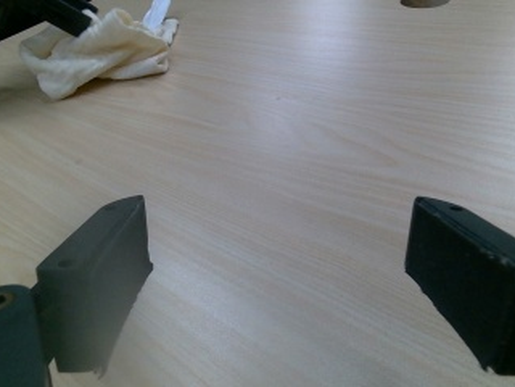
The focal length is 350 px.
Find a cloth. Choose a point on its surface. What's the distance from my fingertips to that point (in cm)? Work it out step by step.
Where the fingertips would meet: at (273, 213), depth ≈ 11.2 cm
Cloth: at (119, 50), depth ≈ 34.0 cm
Ahead = object depth - fingertip depth = 34.0 - 11.2 = 22.8 cm
Right of the fingertips ≈ -13.2 cm
Down from the fingertips ≈ -14.5 cm
Straight-line distance = √(ahead² + right² + down²) = √(22.8² + (-13.2)² + (-14.5)²) = 30.1 cm
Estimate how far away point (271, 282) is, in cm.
16.4
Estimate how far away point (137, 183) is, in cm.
23.4
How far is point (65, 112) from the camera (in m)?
0.33
